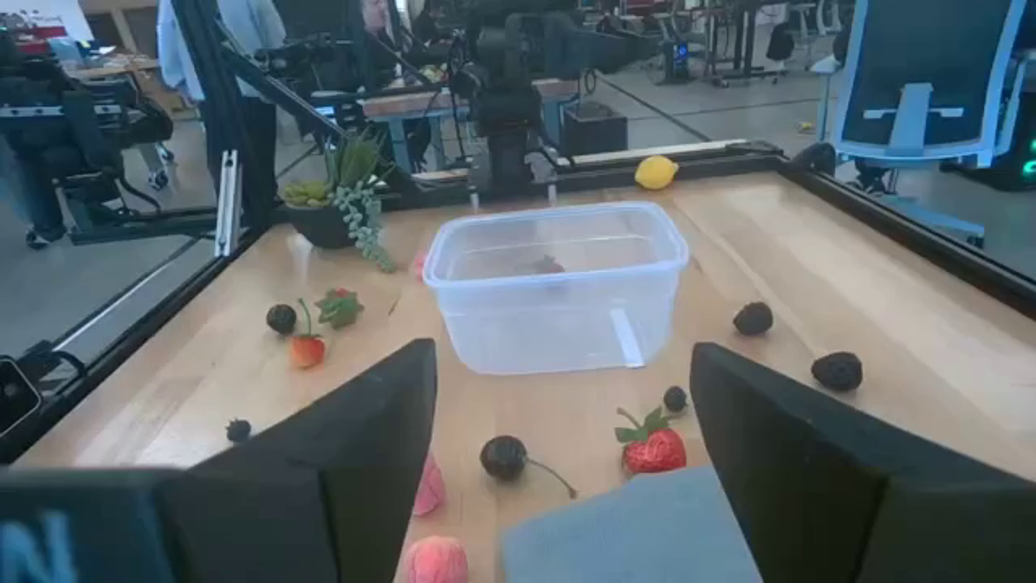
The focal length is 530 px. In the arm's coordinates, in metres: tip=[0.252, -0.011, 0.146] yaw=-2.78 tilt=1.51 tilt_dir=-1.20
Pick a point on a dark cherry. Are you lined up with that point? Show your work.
Dark cherry: pixel (504, 457)
Where the gripper would land if it went straight down: below the image
Error right in the image ≈ -0.033 m
Error up in the image ≈ 0.128 m
Image right, in the arm's axes = (cos(yaw), sin(yaw)) = (cos(-2.78), sin(-2.78)) = (-0.935, -0.354)
Image up, in the arm's axes = (-sin(yaw), cos(yaw)) = (0.354, -0.935)
Move = error right · image right + error up · image up = -0.033 · (-0.935, -0.354) + 0.128 · (0.354, -0.935) = (0.076, -0.108) m
Goal = tip + move = (0.252, -0.011) + (0.076, -0.108) = (0.328, -0.119) m
Distance to move = √(0.076² + (-0.108)²) = 0.132 m
Lined up (within 0.02 m)? 0.132 ≥ 0.02, so no
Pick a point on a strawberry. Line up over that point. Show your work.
Strawberry: pixel (654, 444)
Where the gripper would land if it went straight down: below the image
Error right in the image ≈ 0.046 m
Error up in the image ≈ 0.118 m
Image right, in the arm's axes = (cos(yaw), sin(yaw)) = (cos(-2.78), sin(-2.78)) = (-0.935, -0.354)
Image up, in the arm's axes = (-sin(yaw), cos(yaw)) = (0.354, -0.935)
Move = error right · image right + error up · image up = 0.046 · (-0.935, -0.354) + 0.118 · (0.354, -0.935) = (-0.001, -0.127) m
Goal = tip + move = (0.252, -0.011) + (-0.001, -0.127) = (0.251, -0.138) m
Distance to move = √((-0.001)² + (-0.127)²) = 0.127 m
Lined up already (within 0.02 m)? 0.127 ≥ 0.02, so no
